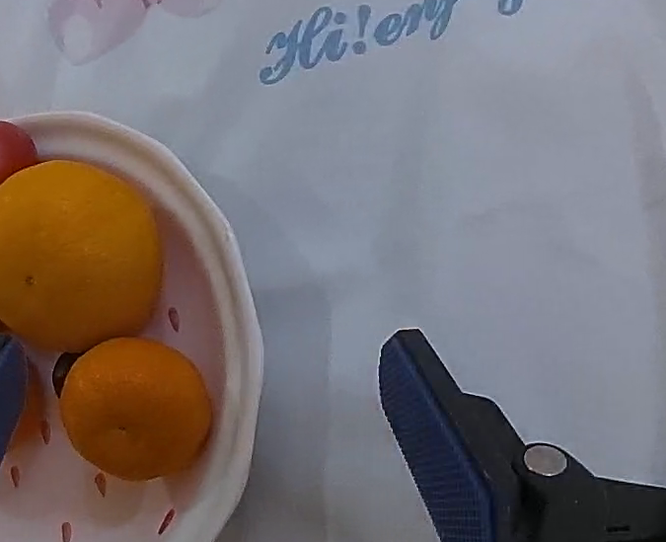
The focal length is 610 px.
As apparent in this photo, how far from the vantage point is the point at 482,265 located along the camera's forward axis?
6.59 inches

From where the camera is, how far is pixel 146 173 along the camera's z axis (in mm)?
190

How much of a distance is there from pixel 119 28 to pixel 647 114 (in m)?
0.196

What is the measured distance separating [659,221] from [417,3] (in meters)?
0.101

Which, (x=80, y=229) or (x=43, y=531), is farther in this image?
(x=43, y=531)

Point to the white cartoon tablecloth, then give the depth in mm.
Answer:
[425, 21], 180 mm

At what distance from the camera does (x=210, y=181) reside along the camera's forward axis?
19.7 centimetres

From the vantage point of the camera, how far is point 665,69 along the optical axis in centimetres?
15.9

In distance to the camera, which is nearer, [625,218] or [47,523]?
[625,218]

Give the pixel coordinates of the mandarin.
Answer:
[136,409]

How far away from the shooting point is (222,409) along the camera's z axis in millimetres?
176

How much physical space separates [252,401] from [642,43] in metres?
0.157

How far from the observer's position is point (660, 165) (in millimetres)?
157

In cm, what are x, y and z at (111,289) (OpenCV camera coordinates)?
(-6.4, 0.6, 17.1)

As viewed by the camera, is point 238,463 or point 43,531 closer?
point 238,463

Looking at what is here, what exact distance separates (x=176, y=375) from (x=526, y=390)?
0.097 meters

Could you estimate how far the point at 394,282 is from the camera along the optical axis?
174mm

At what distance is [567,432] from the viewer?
6.16 inches

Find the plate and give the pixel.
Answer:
[217,474]

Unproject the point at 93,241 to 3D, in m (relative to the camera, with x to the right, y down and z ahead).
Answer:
(-0.068, -0.008, 0.165)
